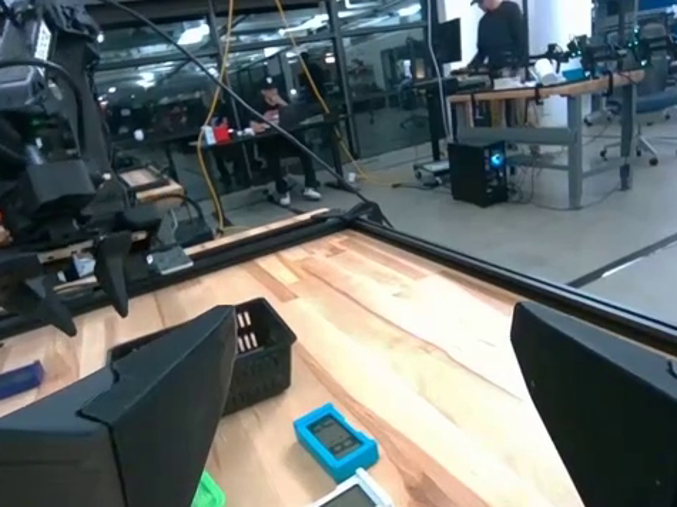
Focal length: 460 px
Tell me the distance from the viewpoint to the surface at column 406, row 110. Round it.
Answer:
4.69 m
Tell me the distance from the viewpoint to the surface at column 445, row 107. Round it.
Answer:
3.70 m
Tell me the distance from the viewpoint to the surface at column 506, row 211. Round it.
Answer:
3.46 m
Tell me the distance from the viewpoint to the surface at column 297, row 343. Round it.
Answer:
0.50 m
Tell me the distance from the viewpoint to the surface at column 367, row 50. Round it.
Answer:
4.47 m
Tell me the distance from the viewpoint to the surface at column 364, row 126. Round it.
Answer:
4.61 m
